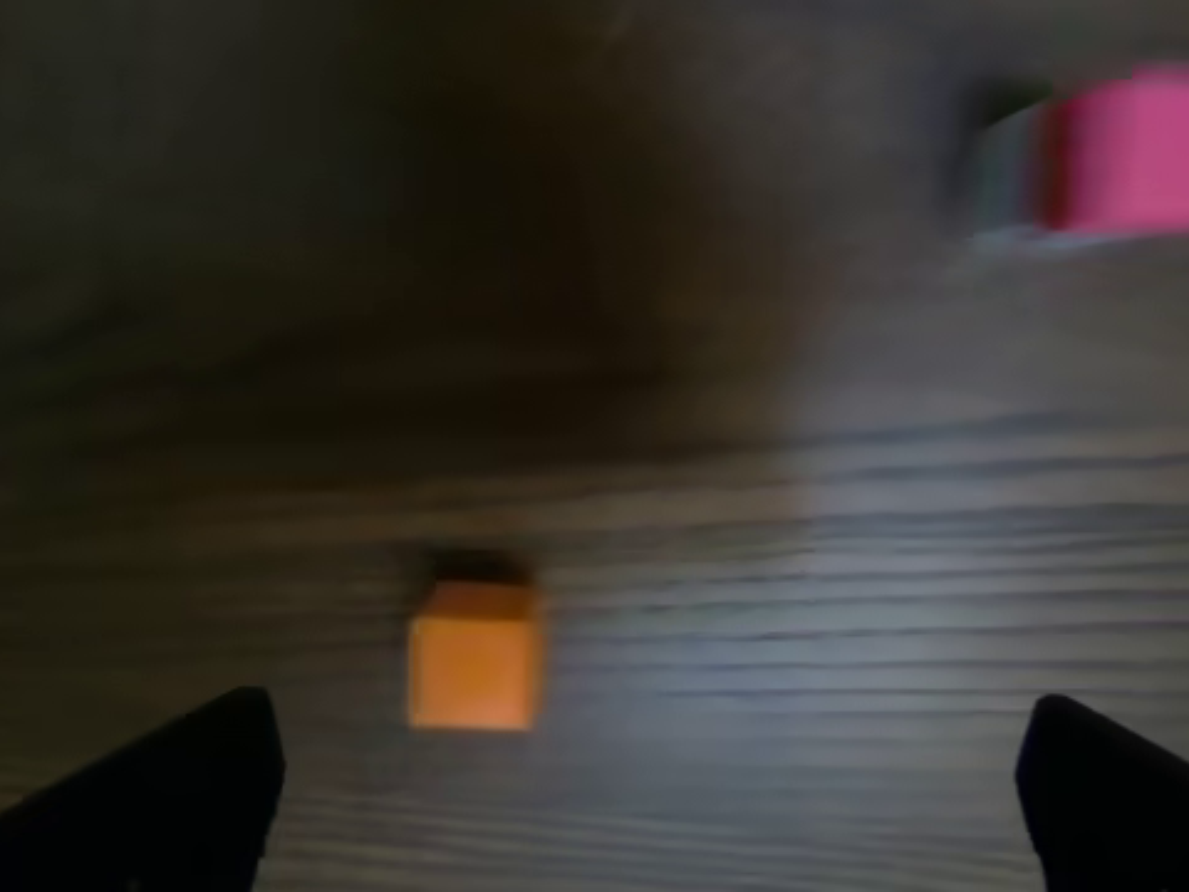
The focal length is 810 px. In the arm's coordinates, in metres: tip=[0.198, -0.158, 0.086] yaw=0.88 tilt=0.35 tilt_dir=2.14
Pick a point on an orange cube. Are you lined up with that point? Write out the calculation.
Orange cube: at (474, 670)
Going straight down, the gripper lands at: (621, 541)
Gap right in the picture: about -0.031 m
Gap up in the picture: about -0.020 m
Picture right, in the arm's axes = (cos(yaw), sin(yaw)) = (cos(0.88), sin(0.88)) = (0.637, 0.771)
Picture up, in the arm's axes = (-sin(yaw), cos(yaw)) = (-0.771, 0.637)
Move = gap right * picture right + gap up * picture up = -0.031 * (0.637, 0.771) + (-0.020) * (-0.771, 0.637) = (-0.004, -0.037) m
Goal = tip + move = (0.198, -0.158) + (-0.004, -0.037) = (0.194, -0.195) m
Length of the move = sqrt((-0.004)^2 + (-0.037)^2) = 0.037 m
Lined up (within 0.02 m)? 0.037 >= 0.02, so no
